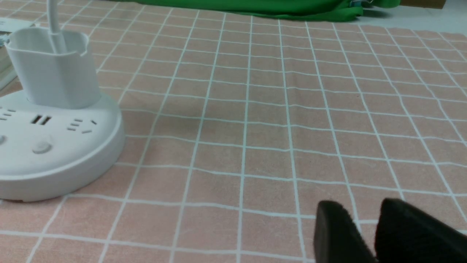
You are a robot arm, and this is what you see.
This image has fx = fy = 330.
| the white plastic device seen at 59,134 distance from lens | 283 mm |
